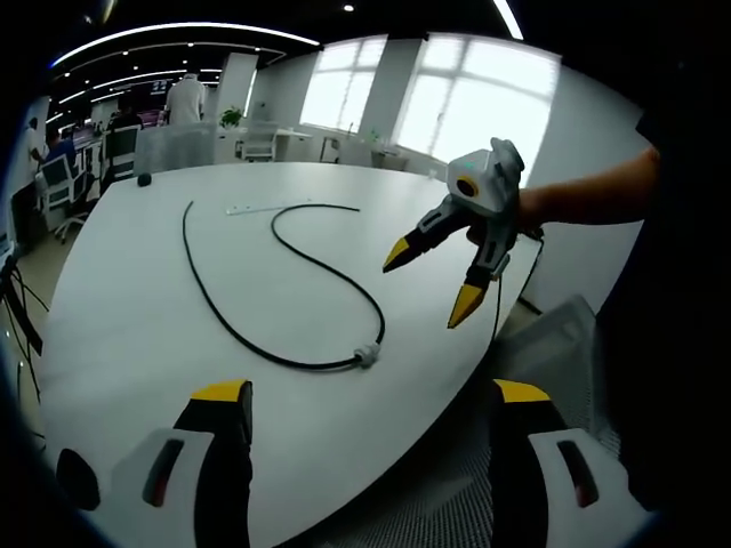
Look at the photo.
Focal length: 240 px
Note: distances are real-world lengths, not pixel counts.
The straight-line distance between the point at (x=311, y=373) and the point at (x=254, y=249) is 27.4cm.
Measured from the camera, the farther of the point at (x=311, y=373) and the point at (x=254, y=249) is the point at (x=254, y=249).
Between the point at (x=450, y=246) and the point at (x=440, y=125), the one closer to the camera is the point at (x=450, y=246).
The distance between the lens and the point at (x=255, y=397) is 20.2cm.
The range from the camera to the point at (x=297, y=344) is 27.7cm.
